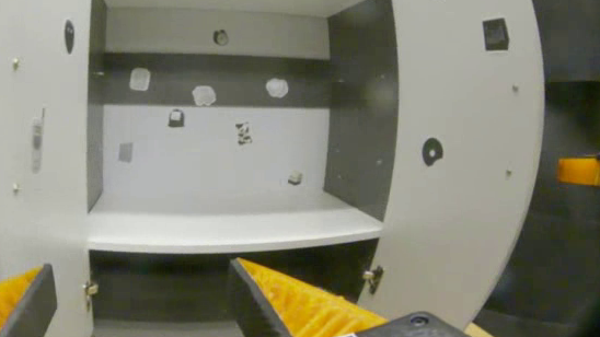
The range from the camera to the open white cabinet at (214, 222) is 21.5 in.
Depth comparison of point (308, 58) and point (218, 308): the farther is point (308, 58).
The range from the camera to point (288, 211) is 25.4 in.
Point (130, 121) appears at a camera distance of 23.8 in.
Of point (13, 85) and point (217, 163), the one nearer the lens is point (13, 85).
The estimated depth of point (42, 8) from the camera is 7.1 in.
